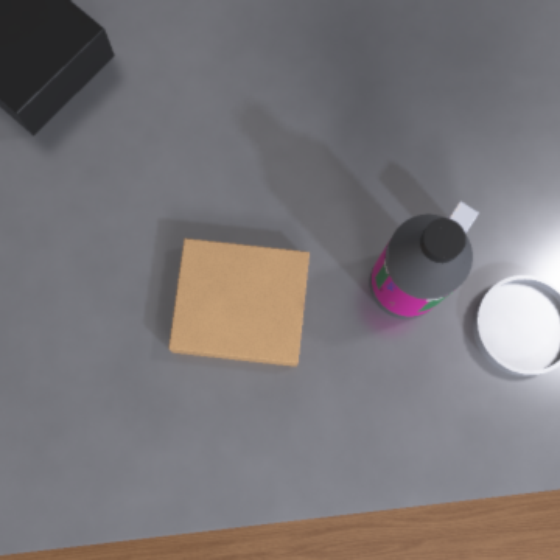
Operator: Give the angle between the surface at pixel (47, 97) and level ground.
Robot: ~89°
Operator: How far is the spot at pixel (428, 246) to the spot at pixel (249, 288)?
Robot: ~7.0 in
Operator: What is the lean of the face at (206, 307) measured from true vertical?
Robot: ~90°
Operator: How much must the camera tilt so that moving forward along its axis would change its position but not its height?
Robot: ~77°
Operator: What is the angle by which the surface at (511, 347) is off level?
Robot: ~0°
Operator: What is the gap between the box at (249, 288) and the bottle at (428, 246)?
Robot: ~2.2 in
